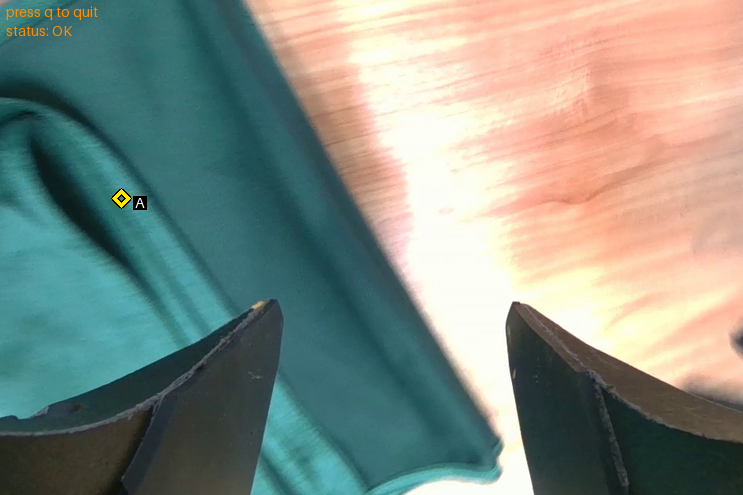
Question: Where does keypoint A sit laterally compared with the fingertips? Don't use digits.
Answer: four inches to the left

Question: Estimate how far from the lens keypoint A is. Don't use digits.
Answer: seven inches

